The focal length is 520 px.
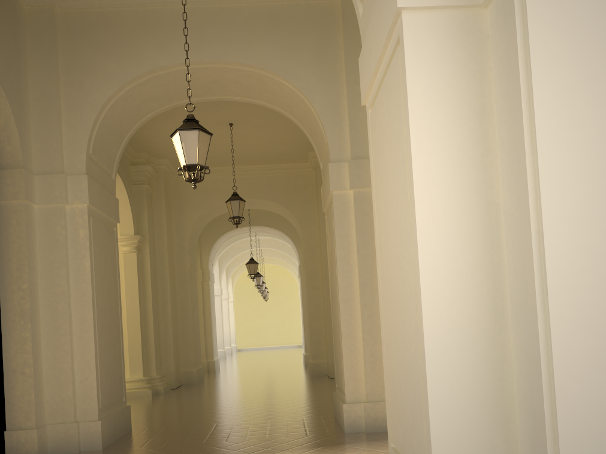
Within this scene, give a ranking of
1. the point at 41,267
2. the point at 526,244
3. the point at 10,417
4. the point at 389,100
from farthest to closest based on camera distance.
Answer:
the point at 41,267 → the point at 10,417 → the point at 389,100 → the point at 526,244

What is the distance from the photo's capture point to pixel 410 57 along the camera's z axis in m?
3.53

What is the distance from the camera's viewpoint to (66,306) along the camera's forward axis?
24.4ft

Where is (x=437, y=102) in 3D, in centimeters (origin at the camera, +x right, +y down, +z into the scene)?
(85, -77, 348)

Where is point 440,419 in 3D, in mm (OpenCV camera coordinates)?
(856, 1185, 3112)

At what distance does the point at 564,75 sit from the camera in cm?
312

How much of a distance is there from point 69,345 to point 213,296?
46.9 ft

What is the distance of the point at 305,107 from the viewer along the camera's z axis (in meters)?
8.61

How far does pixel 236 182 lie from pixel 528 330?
14261 millimetres

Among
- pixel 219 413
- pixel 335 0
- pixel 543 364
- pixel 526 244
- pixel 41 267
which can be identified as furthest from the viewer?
pixel 219 413

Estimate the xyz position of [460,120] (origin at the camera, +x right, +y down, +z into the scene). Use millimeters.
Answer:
(997, -665, 3469)

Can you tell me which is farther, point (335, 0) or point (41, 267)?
point (335, 0)

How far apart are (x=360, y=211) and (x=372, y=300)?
4.38 feet

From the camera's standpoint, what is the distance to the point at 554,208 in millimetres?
2972

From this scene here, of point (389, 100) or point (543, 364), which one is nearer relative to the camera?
point (543, 364)

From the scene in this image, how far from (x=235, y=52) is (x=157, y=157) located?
7674mm

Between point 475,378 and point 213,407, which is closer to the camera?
point 475,378

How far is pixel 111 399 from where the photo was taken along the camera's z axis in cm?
789

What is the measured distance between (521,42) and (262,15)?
19.6 ft

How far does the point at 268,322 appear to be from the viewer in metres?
42.1

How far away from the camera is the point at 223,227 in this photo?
20988mm

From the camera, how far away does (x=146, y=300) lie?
14184mm

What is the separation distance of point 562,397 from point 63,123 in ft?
24.9
